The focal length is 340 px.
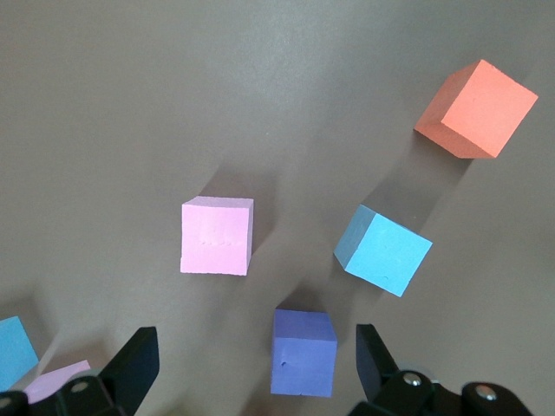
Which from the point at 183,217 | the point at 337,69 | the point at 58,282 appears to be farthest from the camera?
the point at 58,282

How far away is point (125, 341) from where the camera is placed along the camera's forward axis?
37.8cm

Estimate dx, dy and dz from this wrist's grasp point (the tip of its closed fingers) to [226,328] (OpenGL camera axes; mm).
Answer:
(-48, -74, -212)

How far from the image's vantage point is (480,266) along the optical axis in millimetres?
366

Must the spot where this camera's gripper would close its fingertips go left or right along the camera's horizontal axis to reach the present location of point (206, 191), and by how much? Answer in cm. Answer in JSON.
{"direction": "left", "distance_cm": 6.5}

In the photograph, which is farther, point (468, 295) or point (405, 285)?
point (468, 295)

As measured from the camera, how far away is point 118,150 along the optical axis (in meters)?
0.345

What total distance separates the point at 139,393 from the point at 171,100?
282mm

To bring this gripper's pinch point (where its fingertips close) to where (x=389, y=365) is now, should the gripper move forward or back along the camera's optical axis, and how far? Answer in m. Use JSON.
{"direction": "back", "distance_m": 0.048}

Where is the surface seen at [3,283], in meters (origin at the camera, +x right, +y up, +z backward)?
(-0.304, -0.082, -0.366)

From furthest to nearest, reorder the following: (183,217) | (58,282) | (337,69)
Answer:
(58,282) > (337,69) > (183,217)

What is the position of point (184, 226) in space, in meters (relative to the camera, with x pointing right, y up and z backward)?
(-0.085, -0.015, -0.298)

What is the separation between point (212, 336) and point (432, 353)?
0.251 meters

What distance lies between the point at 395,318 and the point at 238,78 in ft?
1.014

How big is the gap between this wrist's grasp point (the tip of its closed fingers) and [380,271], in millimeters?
172

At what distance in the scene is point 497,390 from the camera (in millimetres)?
94

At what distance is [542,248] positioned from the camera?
36.3cm

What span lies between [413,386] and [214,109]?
30.4 cm

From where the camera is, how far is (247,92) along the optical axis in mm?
337

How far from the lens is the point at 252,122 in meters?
0.342

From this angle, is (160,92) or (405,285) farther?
(160,92)

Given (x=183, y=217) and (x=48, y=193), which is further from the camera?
(x=48, y=193)

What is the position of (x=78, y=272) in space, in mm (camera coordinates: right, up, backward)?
(-220, -69, -365)

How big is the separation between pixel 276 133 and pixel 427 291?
239mm

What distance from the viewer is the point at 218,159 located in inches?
13.66

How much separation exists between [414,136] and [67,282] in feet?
1.327

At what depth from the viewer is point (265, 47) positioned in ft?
1.083
